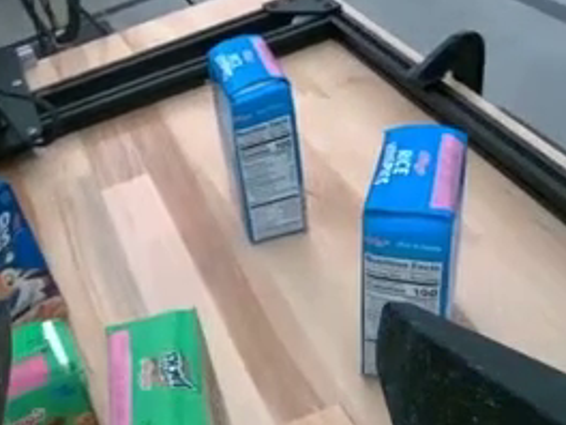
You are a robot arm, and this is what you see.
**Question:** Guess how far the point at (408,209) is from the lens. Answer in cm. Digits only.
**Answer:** 33.4

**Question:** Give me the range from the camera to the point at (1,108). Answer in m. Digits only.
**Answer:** 0.626

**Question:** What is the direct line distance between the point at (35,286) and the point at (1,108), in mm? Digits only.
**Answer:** 266

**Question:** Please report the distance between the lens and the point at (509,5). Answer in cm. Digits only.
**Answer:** 255.3

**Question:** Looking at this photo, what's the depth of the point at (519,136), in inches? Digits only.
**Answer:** 21.3

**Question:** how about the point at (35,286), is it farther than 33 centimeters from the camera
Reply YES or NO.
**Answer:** YES.

